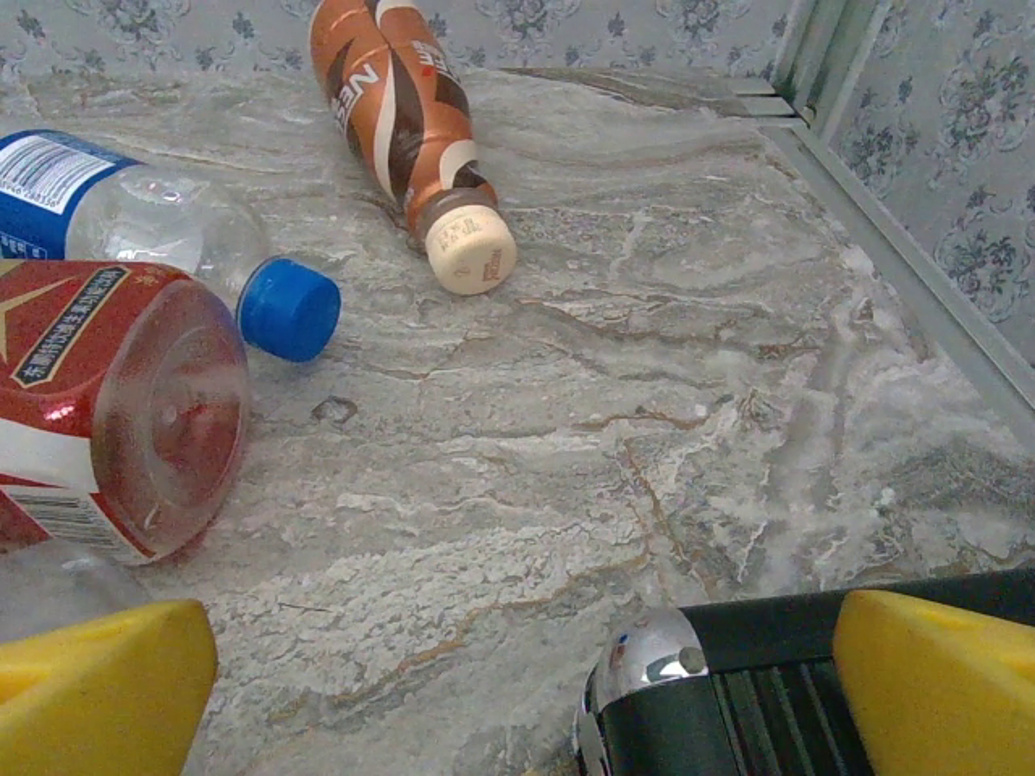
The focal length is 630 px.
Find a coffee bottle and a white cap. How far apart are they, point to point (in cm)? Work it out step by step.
Coffee bottle: at (397, 97), depth ≈ 25.1 cm
White cap: at (473, 251), depth ≈ 22.9 cm
Offset across the image ≈ 7.4 cm
Depth offset = 25.1 − 22.9 = 2.2 cm
Straight-line distance = √(offset across the image² + depth offset²) = √(7.4² + 2.2²) = 7.7 cm
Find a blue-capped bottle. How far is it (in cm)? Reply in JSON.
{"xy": [76, 201], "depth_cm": 18.8}
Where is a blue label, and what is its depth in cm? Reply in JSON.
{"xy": [49, 168], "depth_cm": 19.3}
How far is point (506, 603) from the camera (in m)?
0.17
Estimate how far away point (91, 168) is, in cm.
19.4
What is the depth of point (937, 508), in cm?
19.8
